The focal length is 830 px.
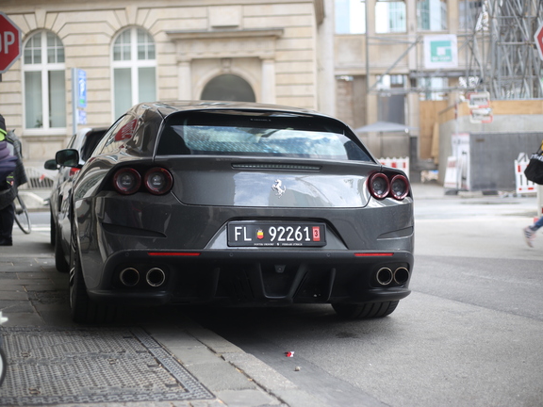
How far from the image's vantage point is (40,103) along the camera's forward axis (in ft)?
105

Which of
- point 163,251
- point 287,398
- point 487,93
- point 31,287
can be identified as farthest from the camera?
point 487,93

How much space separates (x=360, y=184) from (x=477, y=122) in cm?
2465

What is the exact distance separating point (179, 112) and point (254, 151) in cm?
53

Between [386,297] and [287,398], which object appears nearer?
[287,398]

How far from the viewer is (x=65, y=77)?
31.6m

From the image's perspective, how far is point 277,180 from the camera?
4.83 meters

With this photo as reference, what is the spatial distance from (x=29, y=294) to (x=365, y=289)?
2840mm

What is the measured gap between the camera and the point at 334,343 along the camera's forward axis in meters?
5.13

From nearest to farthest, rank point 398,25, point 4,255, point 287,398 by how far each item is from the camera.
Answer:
1. point 287,398
2. point 4,255
3. point 398,25

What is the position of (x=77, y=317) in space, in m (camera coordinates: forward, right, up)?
(5.30, -1.24, -0.73)

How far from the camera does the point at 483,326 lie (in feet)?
18.5

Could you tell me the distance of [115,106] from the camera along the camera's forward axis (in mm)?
31844

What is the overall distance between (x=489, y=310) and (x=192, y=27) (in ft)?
86.1

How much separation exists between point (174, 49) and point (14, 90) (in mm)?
6386

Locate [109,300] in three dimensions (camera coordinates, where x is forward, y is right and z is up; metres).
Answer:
(4.81, -0.94, -0.56)

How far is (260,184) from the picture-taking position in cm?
480

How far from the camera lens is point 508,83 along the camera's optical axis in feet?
106

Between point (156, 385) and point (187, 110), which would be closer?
point (156, 385)

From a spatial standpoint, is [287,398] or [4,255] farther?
[4,255]

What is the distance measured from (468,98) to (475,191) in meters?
3.96

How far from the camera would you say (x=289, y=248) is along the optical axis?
4759 millimetres

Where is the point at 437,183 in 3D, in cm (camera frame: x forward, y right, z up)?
(3690, 740, 90)
